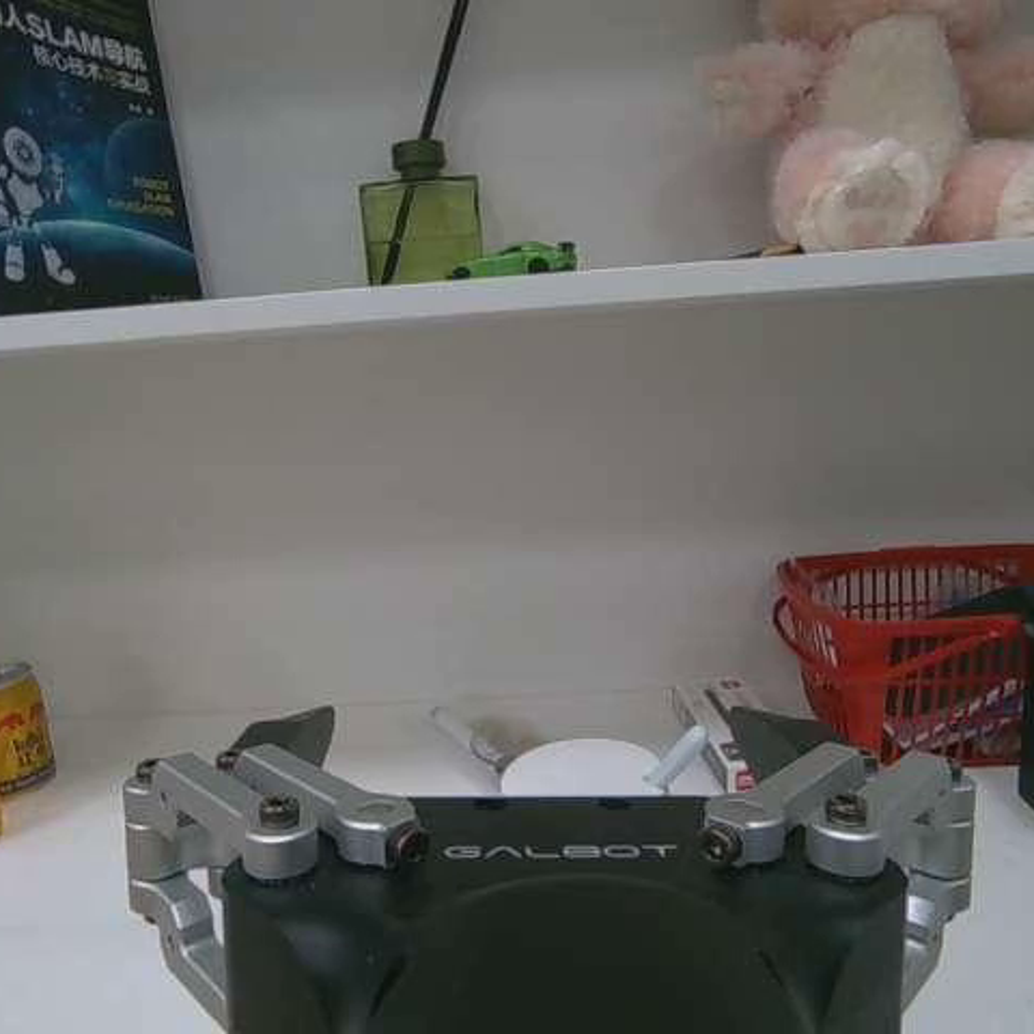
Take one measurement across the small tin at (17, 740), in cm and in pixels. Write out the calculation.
Real size ≈ 9.7 cm
Edge pixels: (3, 664), (27, 789)
Size in pixels = sqrt((27 - 3)^2 + (789 - 664)^2) = 127 px
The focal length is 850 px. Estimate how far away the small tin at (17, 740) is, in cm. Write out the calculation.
Distance = focal length * real size / size in pixels = 850 * 9.7 / 127 = 64.9 cm
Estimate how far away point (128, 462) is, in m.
0.73
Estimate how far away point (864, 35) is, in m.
0.55
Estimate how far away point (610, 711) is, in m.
0.71
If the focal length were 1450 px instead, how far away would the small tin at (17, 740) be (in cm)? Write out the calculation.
Distance = focal length * real size / size in pixels = 1450 * 9.7 / 127 = 110.7 cm
